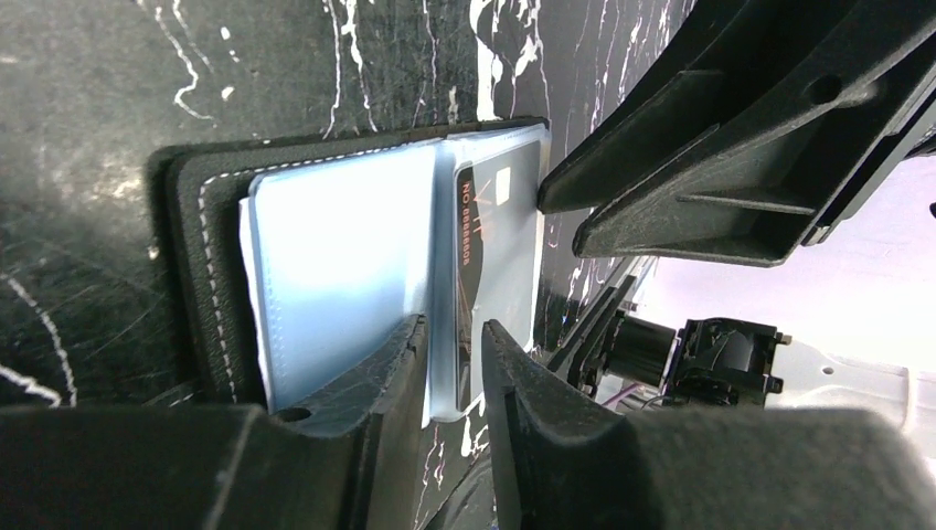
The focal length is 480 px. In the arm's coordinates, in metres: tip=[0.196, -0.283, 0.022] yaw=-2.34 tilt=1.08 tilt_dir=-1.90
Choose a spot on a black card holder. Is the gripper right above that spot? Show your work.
Black card holder: at (212, 176)
Going straight down, the gripper lands at: (451, 326)
Error right in the image ≈ -0.060 m
Error up in the image ≈ 0.062 m
Image right, in the arm's axes = (cos(yaw), sin(yaw)) = (cos(-2.34), sin(-2.34)) = (-0.696, -0.718)
Image up, in the arm's axes = (-sin(yaw), cos(yaw)) = (0.718, -0.696)
Move = error right × image right + error up × image up = -0.060 × (-0.696, -0.718) + 0.062 × (0.718, -0.696) = (0.086, 0.000) m
New position = tip + move = (0.196, -0.283) + (0.086, 0.000) = (0.282, -0.283) m
Distance to move = √(0.086² + 0.000²) = 0.086 m
Lined up (within 0.02 m)? 0.086 ≥ 0.02, so no
